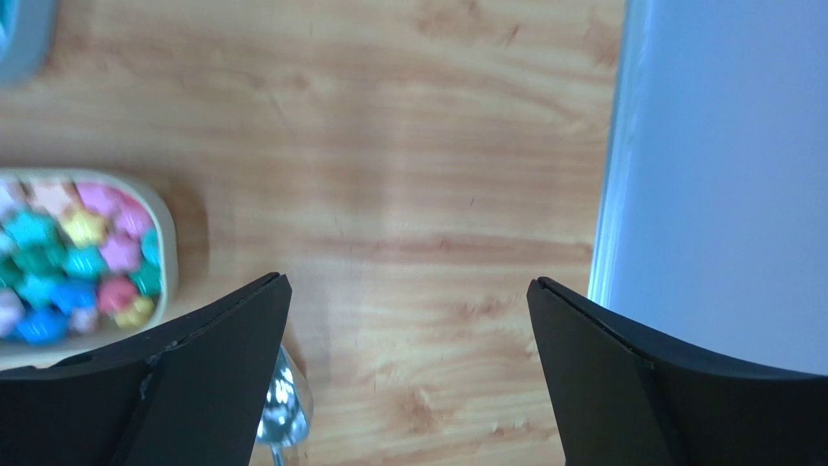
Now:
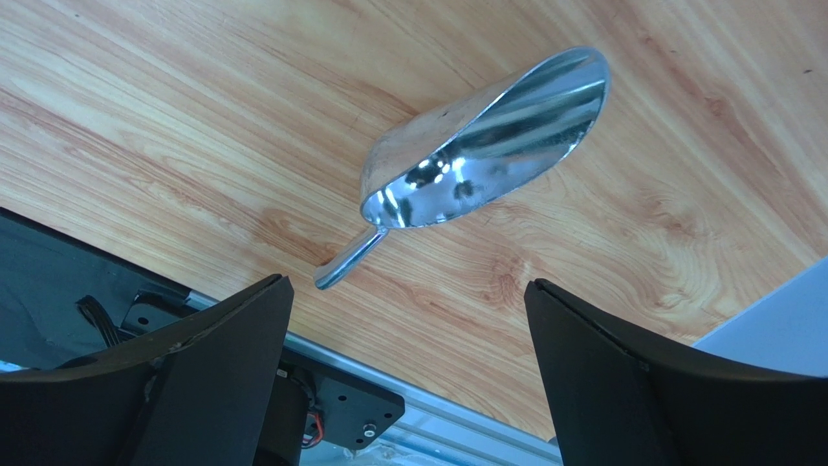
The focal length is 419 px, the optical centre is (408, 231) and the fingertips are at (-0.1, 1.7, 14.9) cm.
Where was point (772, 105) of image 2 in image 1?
[472, 225]
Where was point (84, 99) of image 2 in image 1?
out of view
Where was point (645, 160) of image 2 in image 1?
[434, 293]
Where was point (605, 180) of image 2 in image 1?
[422, 318]
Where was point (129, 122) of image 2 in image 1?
out of view
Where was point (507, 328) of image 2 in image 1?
[448, 440]
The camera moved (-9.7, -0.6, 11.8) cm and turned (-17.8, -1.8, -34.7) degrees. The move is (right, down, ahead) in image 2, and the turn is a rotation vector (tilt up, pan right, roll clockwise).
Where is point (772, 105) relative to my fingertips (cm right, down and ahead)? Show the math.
Match in image 1: (472, 225)
Lens distortion: small
Corrected for the turn = (472, 225) rotated by (17.8, 1.8, 34.7) degrees = (519, 142)
Shift in x = 519 - 772 = -253 px
Pixels from centre = 519 - 408 = 111 px
Depth = (focal length · move right - pixels from centre · move ahead) / shift = (419 · (-9.7) - 111 · 11.8) / (-253) = (-4064.3 - 1309.8) / (-253) = -5374.1 / (-253) = 21.2 cm
Right of the camera ≈ 18.7 cm
Down from the camera ≈ -6.5 cm
Offset = (right, down, depth) - fingertips = (18.7, -6.5, 21.2) - (-0.1, 1.7, 14.9) = (18.8, -8.2, 6.3) cm
Would the fingertips close on that exact spot? no
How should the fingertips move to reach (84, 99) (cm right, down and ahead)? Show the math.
Match in image 1: out of view, so can't triangulate
Estimated depth ≈ 19.1 cm
Right of the camera ≈ -15.0 cm
Down from the camera ≈ -6.1 cm
Offset = (right, down, depth) - fingertips = (-15.0, -6.1, 19.1) - (-0.1, 1.7, 14.9) = (-14.9, -7.8, 4.2) cm
Would the fingertips close on that exact spot? no
